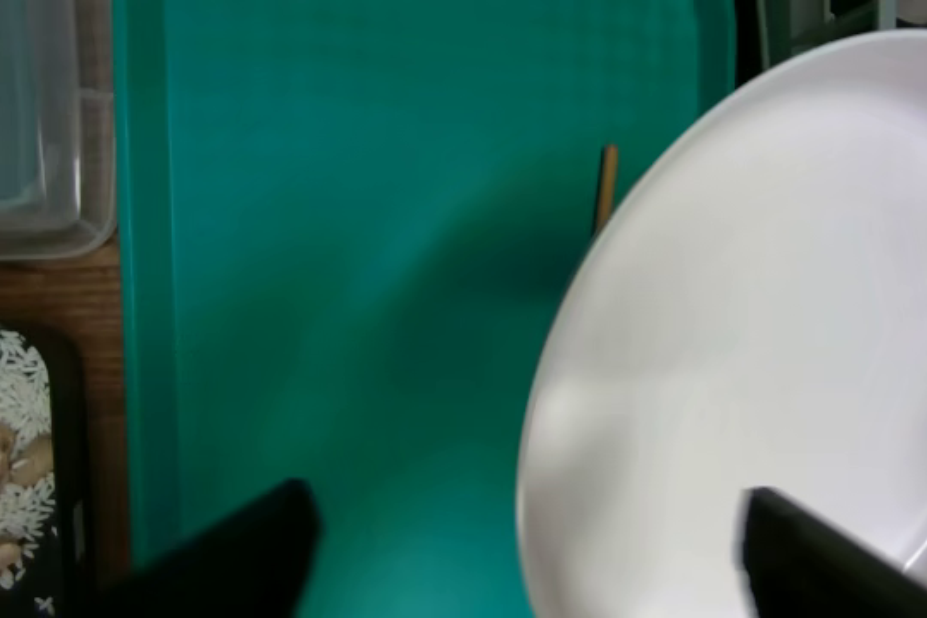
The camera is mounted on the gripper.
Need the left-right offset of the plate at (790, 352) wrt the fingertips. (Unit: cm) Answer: Something like 6.7cm to the right.
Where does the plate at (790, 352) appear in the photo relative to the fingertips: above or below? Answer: The plate at (790, 352) appears above the fingertips in the photo.
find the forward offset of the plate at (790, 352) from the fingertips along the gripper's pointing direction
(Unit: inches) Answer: Roughly 2.0in.
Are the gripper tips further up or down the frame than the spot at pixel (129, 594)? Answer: The gripper tips are further up in the frame.
